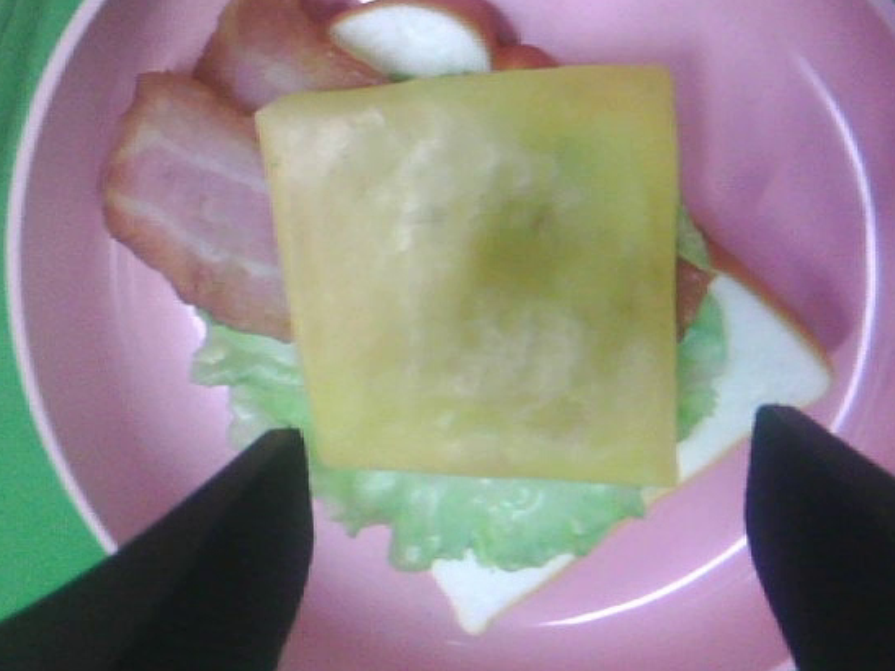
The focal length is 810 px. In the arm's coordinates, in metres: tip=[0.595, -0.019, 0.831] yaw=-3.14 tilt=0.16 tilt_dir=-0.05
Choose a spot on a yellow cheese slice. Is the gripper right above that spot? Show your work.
Yellow cheese slice: at (472, 271)
Where the gripper would land: (542, 348)
Gap right in the image ≈ -0.014 m
Gap up in the image ≈ 0.014 m
Image right, in the arm's axes = (cos(yaw), sin(yaw)) = (cos(-3.14), sin(-3.14)) = (-1.000, -0.002)
Image up, in the arm's axes = (-sin(yaw), cos(yaw)) = (0.002, -1.000)
Move = gap right × image right + gap up × image up = -0.014 × (-1.000, -0.002) + 0.014 × (0.002, -1.000) = (0.014, -0.014) m
New position = tip + move = (0.595, -0.019) + (0.014, -0.014) = (0.609, -0.033) m
Distance to move = √(0.014² + (-0.014)²) = 0.01980 m
Lined up (within 0.02 m)? 0.01980 < 0.02, so yes
